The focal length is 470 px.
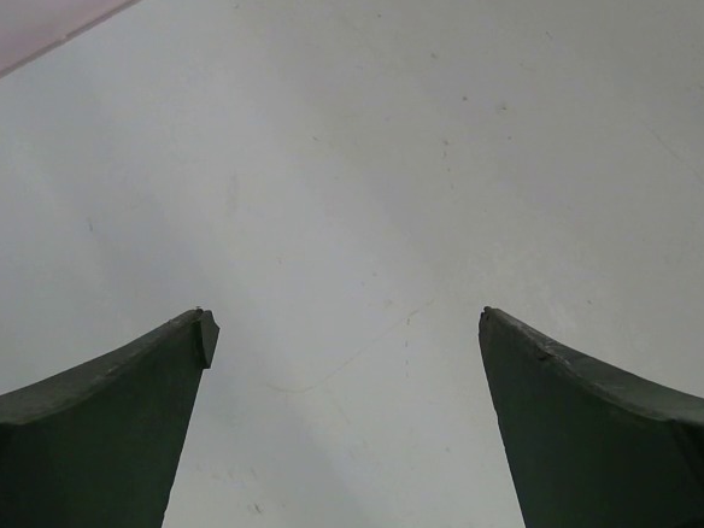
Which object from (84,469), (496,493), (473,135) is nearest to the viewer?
(84,469)

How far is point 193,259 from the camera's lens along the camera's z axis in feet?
1.37

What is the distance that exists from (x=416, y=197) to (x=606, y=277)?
186 millimetres

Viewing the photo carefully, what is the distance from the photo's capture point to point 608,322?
16.47 inches

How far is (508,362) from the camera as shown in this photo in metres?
0.12

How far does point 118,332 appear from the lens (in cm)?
41.1

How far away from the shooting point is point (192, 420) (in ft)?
1.32

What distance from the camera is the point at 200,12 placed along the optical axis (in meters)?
0.44

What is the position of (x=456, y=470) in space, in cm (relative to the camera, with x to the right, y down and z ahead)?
(8.9, 17.7, 40.3)

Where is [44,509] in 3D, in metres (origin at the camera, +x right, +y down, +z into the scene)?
(-0.047, 0.038, 0.071)

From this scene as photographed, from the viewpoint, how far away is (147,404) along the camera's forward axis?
0.349 ft

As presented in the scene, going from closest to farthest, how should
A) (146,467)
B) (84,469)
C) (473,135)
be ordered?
(84,469)
(146,467)
(473,135)

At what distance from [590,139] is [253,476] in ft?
1.40

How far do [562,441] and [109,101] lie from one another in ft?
1.55

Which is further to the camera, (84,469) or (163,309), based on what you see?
(163,309)

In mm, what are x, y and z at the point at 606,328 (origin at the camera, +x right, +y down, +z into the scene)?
(226, 57, 418)

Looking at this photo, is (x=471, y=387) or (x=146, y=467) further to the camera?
(x=471, y=387)

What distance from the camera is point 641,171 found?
17.07 inches

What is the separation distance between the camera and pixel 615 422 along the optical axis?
0.247 ft

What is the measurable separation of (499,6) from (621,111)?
5.99 inches

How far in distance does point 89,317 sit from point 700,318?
21.42 inches

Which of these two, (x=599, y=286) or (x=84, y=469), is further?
(x=599, y=286)

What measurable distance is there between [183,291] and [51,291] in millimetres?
119
